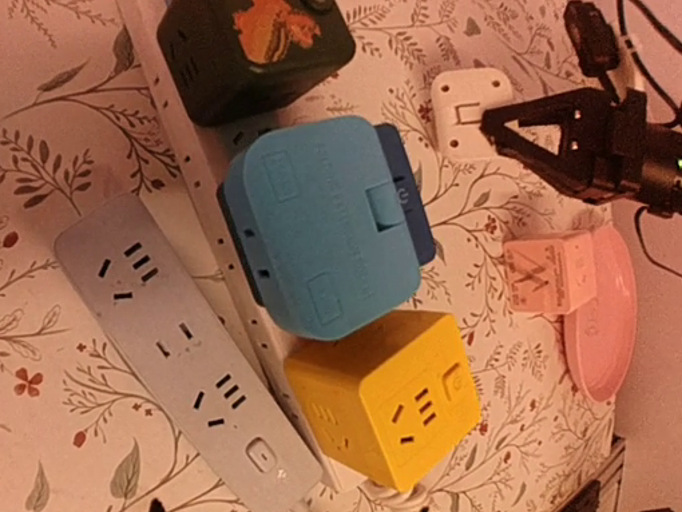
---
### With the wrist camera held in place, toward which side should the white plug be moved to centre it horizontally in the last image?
right

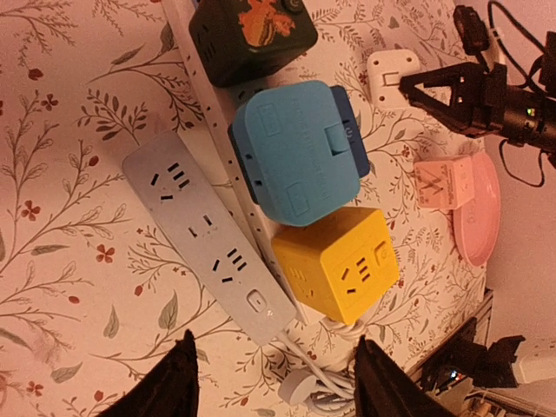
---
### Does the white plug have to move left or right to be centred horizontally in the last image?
right

